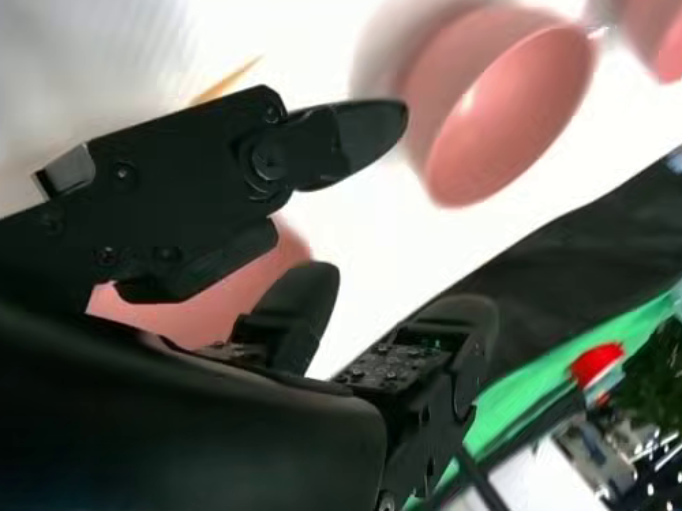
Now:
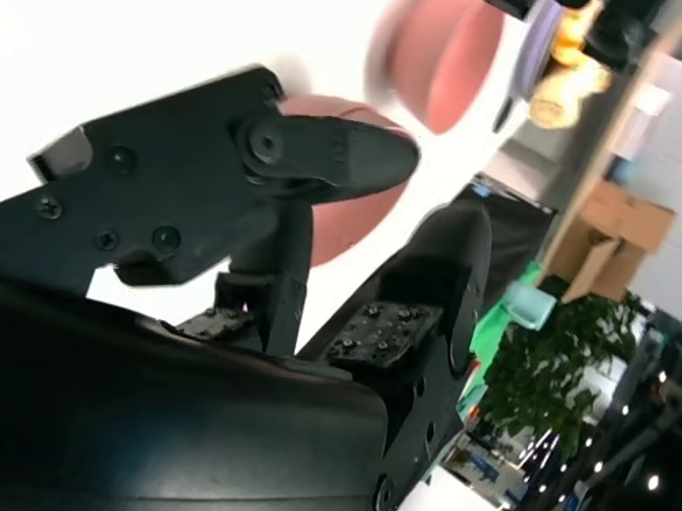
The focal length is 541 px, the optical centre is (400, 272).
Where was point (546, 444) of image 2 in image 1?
[667, 448]
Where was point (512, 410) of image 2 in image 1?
[641, 404]
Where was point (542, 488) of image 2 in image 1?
[649, 490]
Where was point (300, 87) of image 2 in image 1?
[510, 3]
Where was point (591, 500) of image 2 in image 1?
out of view
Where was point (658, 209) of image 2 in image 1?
out of view
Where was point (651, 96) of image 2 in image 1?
out of view
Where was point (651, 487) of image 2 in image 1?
out of view
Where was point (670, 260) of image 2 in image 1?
out of view
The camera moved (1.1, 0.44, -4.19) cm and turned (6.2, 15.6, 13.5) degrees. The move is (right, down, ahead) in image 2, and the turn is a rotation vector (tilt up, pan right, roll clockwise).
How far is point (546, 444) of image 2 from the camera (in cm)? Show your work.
Match in image 1: (667, 448)
Lens distortion: small
Without the rotation = (667, 448) rotated by (-6.2, -15.6, -13.5) degrees = (546, 447)
Disparity in y = 447 − 444 = 3 px, too small to triangulate
Depth ≈ 414.3 cm
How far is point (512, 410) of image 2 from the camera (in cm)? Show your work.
Match in image 1: (641, 404)
Lens distortion: small
Without the rotation = (641, 404) rotated by (-6.2, -15.6, -13.5) degrees = (514, 413)
Disparity in y = 413 − 410 = 3 px, too small to triangulate
Depth ≈ 388.6 cm
